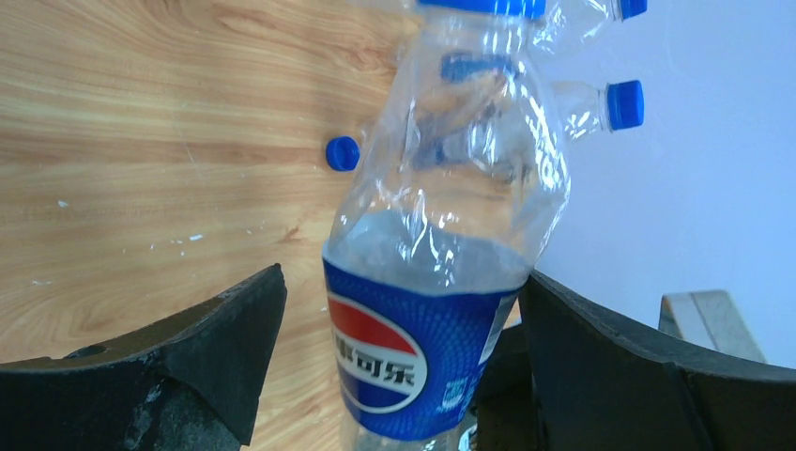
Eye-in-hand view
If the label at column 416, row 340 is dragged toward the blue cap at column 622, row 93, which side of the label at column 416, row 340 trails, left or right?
left
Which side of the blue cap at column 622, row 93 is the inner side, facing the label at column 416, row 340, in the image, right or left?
left
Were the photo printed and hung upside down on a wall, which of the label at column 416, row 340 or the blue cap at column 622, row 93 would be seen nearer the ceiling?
the label
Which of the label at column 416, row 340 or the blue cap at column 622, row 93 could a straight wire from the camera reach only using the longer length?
the blue cap
